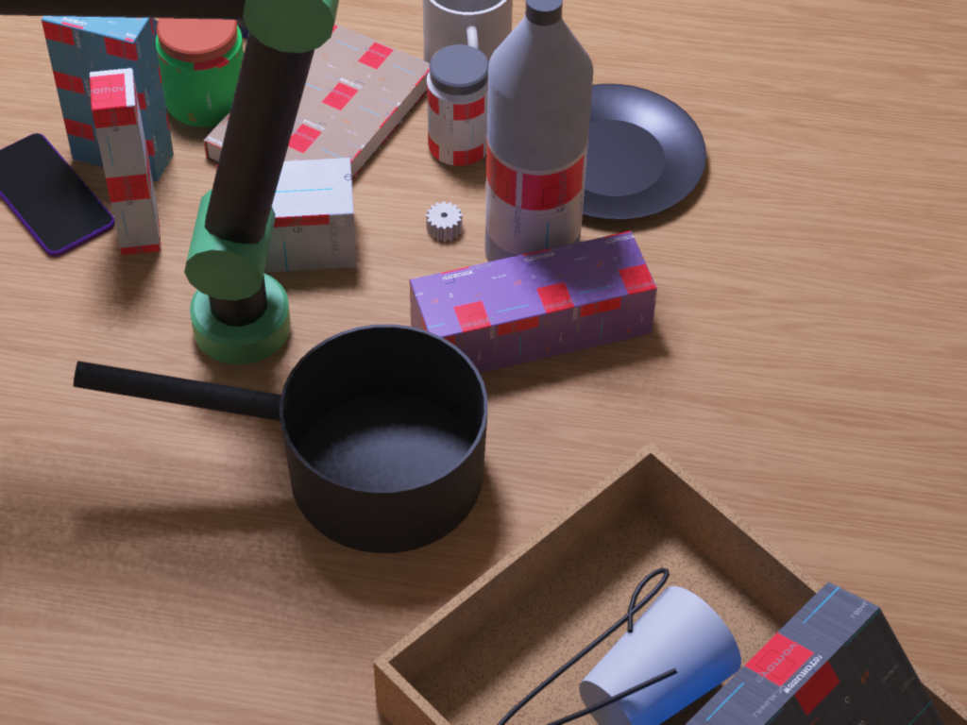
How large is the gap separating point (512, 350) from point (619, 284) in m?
0.110

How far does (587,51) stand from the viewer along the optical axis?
6.552 ft

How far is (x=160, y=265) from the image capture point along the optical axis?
1.820 metres

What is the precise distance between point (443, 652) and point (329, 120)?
58.6 cm

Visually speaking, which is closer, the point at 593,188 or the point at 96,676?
the point at 96,676

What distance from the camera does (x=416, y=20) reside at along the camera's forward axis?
2021 millimetres

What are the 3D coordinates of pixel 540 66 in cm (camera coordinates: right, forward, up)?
(4.7, 161.1, 24.1)

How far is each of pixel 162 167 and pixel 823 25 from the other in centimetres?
68.8

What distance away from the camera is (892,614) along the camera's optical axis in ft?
5.272

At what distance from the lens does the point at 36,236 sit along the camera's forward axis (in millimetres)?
1830

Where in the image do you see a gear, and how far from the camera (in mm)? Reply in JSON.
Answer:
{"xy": [444, 221], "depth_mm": 1832}

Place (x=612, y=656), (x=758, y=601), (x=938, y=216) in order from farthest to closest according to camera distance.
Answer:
(x=938, y=216) → (x=758, y=601) → (x=612, y=656)

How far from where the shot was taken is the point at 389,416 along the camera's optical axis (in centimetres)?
171.5

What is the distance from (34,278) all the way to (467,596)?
21.79 inches

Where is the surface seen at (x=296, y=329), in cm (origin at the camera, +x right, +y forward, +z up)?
(-16.8, 177.7, 2.9)

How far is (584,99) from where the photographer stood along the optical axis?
64.77 inches

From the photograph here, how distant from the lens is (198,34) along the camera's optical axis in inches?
73.18

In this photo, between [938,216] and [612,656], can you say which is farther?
[938,216]
